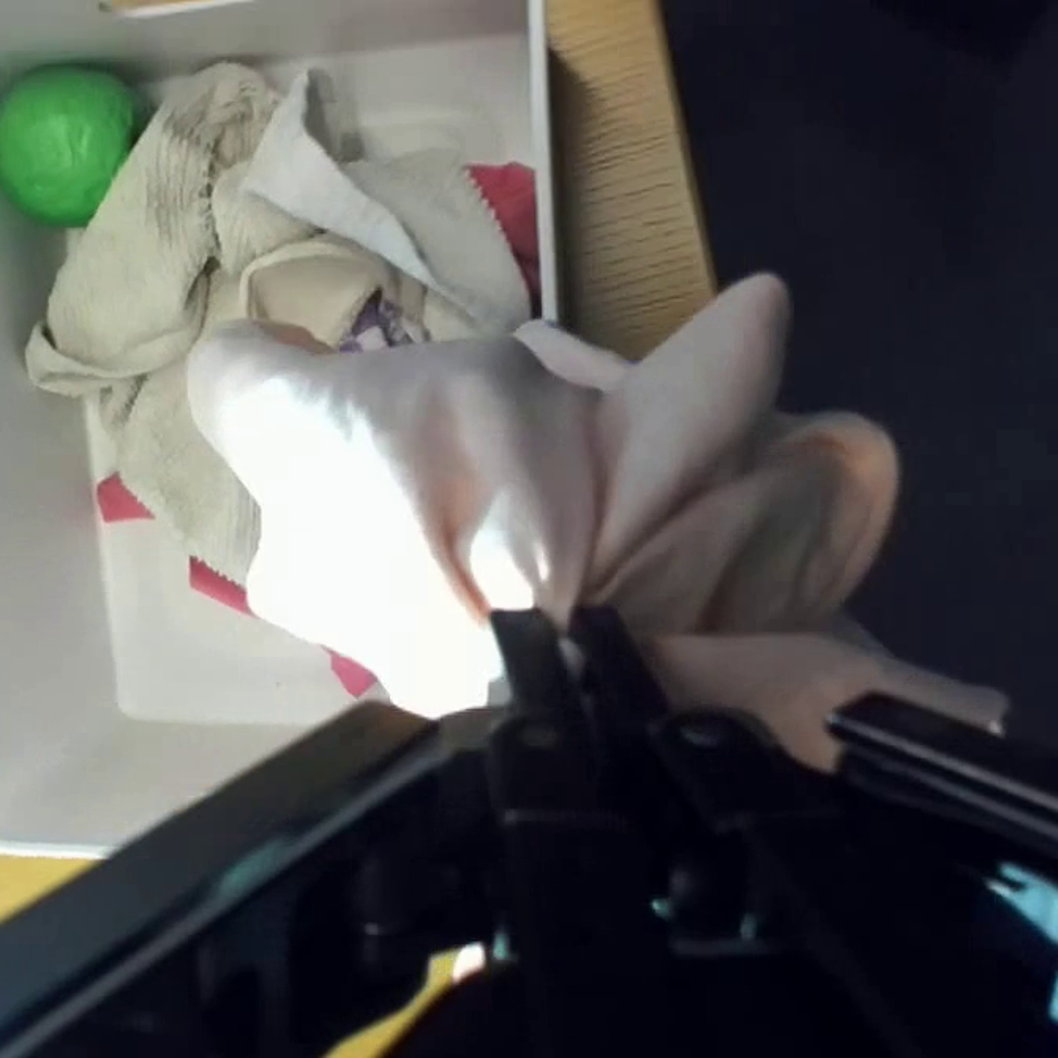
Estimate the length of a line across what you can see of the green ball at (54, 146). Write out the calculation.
Real span: about 7.5 cm
Endpoints: (23, 208), (93, 70)
Span in the image = sqrt((93 - 23)^2 + (208 - 70)^2) = 155 px
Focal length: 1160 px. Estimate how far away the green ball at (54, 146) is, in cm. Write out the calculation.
Depth = focal length * real span / span in the image = 1160 * 7.5 / 155 = 56.1 cm
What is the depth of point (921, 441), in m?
1.264
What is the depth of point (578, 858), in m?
0.098
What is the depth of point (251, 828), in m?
0.109
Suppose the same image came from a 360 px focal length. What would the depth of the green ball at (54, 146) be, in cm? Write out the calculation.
Depth = focal length * real span / span in the image = 360 * 7.5 / 155 = 17.4 cm
